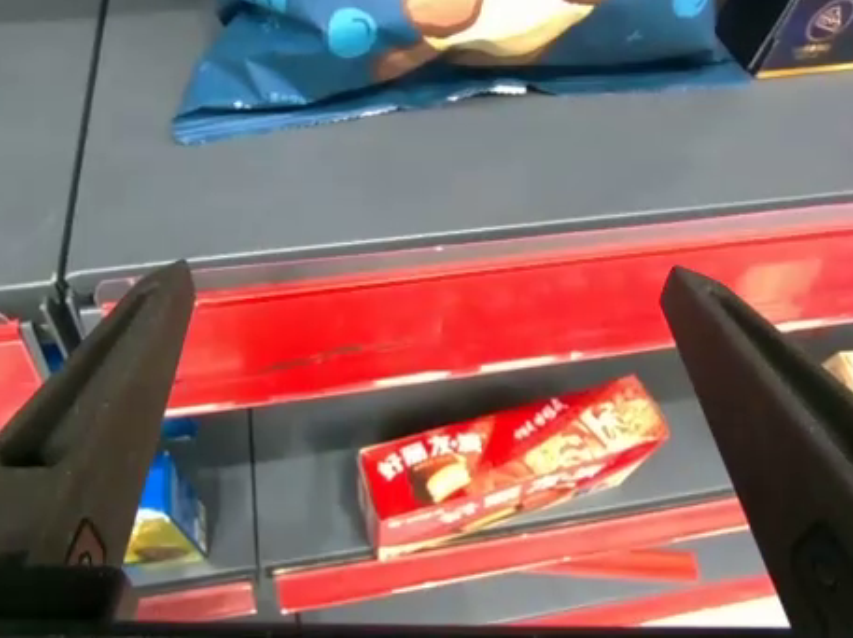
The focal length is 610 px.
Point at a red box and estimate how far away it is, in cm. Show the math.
Location: (452, 478)
Opposite edges: (363, 506), (664, 423)
Apparent size = sqrt((664 - 363)^2 + (506 - 423)^2) = 312 px
Physical size ≈ 24.3 cm
Depth = focal length * physical size / apparent size = 610 * 24.3 / 312 = 47.5 cm
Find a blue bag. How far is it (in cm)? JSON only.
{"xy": [351, 41], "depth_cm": 18.2}
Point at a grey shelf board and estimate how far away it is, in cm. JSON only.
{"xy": [486, 168], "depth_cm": 20.0}
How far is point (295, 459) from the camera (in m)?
0.56
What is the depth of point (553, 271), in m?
0.19
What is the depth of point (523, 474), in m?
0.45
